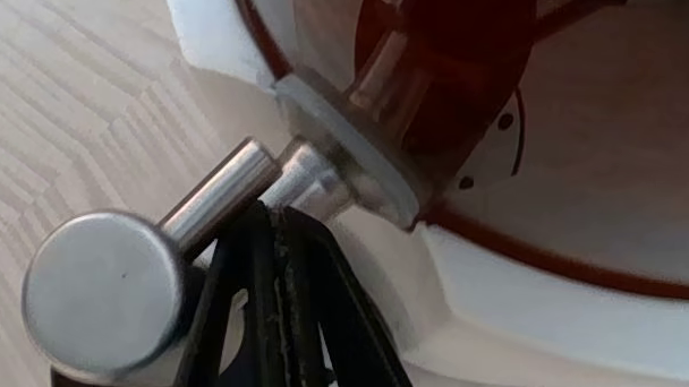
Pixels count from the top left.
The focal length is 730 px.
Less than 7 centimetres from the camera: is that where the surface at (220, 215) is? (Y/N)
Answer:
N
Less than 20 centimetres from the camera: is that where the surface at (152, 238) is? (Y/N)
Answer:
Y
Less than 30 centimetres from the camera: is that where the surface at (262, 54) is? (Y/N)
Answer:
Y
